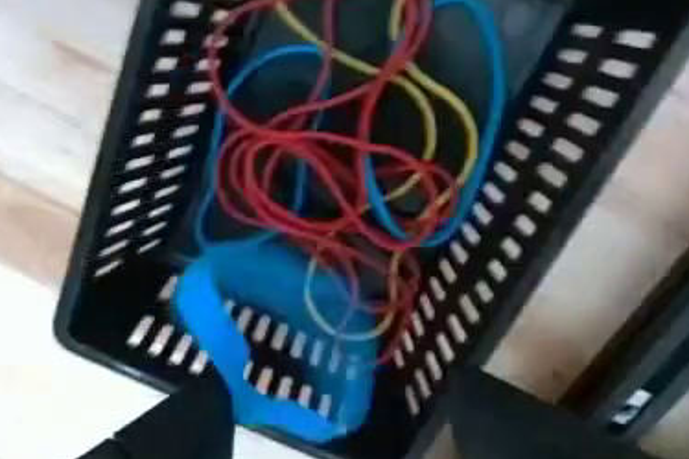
1. Gripper needs to go left or right to reach the black bin at (605,13)?
right
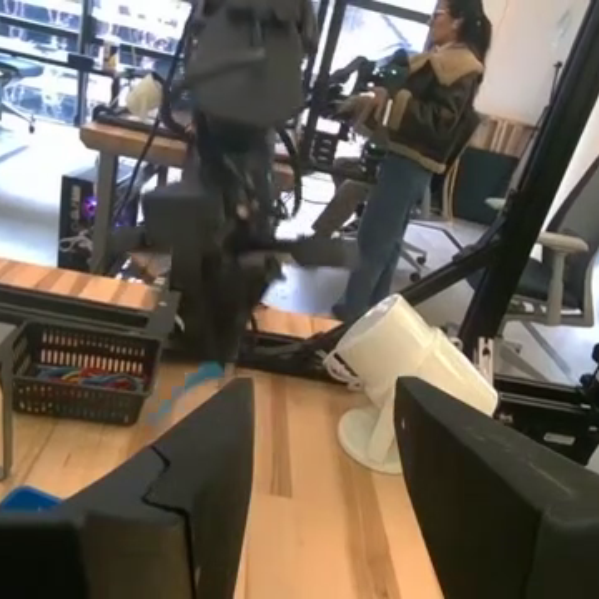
2. Gripper needs to go left or right to reach the blue bin at (20,498)?
left
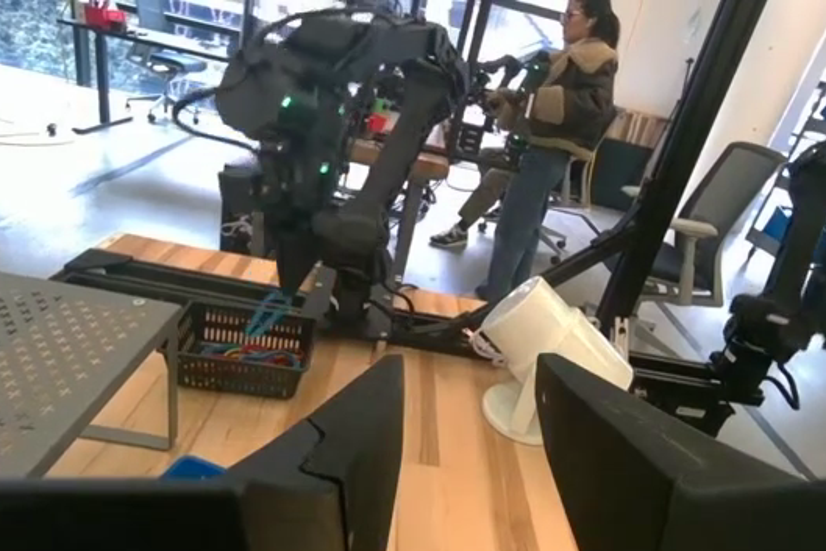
3. Gripper needs to go left or right to reach the blue bin at (188,465)?
left
